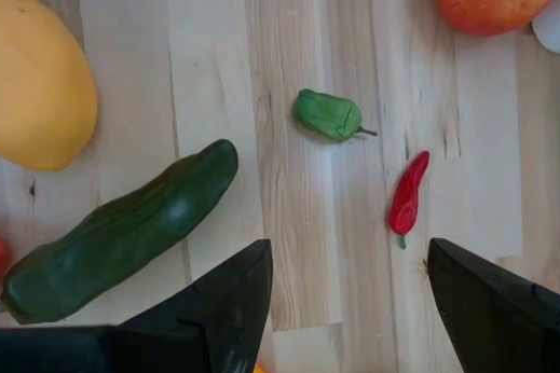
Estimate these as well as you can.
the dark green cucumber near <74, 267> height off gripper centerline, wrist view (centimetres; use signs: + is down)	+3
left or right from the jaws to the dark green cucumber near <74, 267>	left
the red chili near <406, 197> side relative to gripper (left/right)	right
the red chili near <406, 197> approach depth from the jaw tips (centimetres)	11
